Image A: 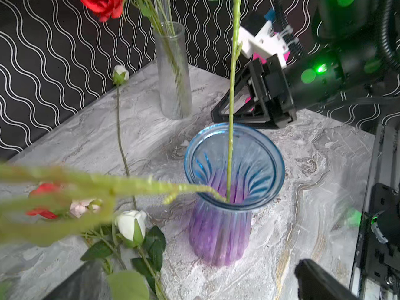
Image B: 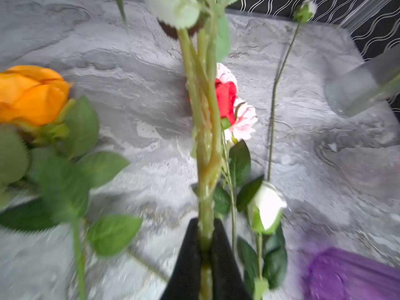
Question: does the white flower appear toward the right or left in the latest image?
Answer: right

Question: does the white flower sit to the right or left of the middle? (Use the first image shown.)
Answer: left

